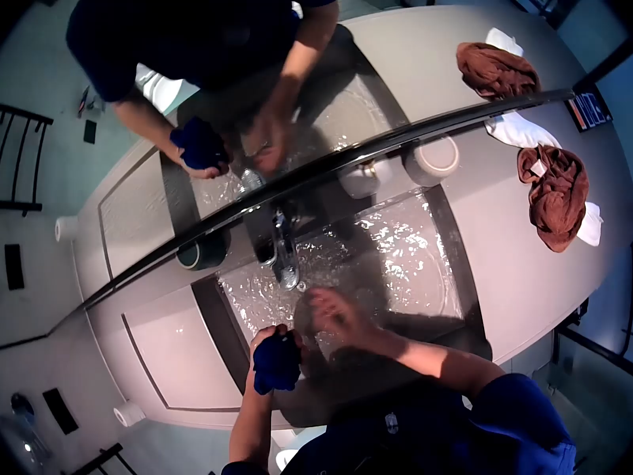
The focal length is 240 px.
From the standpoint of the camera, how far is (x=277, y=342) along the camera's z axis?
0.41m

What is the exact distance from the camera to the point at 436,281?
0.55 metres

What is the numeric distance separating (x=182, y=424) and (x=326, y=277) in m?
0.71

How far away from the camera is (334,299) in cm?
43.1

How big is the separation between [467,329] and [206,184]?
0.82 m

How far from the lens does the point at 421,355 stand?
1.138 feet

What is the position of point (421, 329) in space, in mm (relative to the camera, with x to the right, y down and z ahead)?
(277, 242, 569)

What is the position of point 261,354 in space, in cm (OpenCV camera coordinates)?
(-10.0, 21.2, 39.7)

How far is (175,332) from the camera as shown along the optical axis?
53.0 cm

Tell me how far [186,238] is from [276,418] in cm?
50.0

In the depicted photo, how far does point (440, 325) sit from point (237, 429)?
53.6 cm

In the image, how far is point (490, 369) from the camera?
0.877ft

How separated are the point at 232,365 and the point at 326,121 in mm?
759

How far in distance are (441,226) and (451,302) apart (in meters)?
0.21

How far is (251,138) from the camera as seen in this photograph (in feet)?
1.39

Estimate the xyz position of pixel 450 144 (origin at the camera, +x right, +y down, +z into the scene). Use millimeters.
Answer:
(207, -145, 317)

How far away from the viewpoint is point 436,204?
18.97 inches

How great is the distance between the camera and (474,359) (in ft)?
0.97
